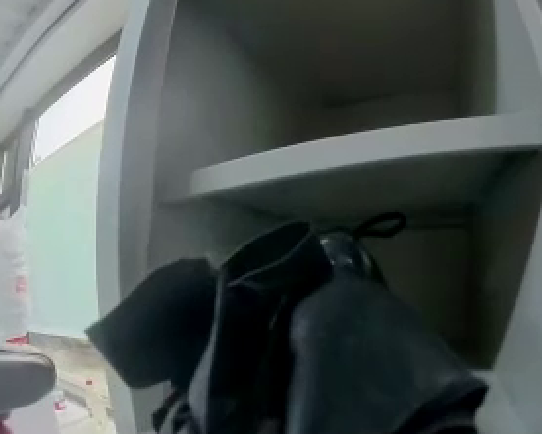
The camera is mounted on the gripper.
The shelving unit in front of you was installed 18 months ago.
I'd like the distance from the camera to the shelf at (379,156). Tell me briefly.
Depth: 18.1 centimeters.
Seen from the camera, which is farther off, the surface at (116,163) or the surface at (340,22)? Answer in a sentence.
The surface at (340,22) is the more distant one.
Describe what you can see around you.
You are facing a pale grey shelving unit with open compartments. A bulky black item, partly fabric-like, fills the lower foreground. To the left there is a bright window area with a pale green panel and some blurry clutter below it.
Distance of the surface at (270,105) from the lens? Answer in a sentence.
The camera is 45.4 centimeters from the surface at (270,105).
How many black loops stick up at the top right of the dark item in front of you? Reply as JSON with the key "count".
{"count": 1}
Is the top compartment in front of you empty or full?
It looks empty.
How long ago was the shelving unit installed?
The shelving unit was installed 18 months ago.
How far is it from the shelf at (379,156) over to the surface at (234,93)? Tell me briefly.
About 24.4 centimeters, straight-line.
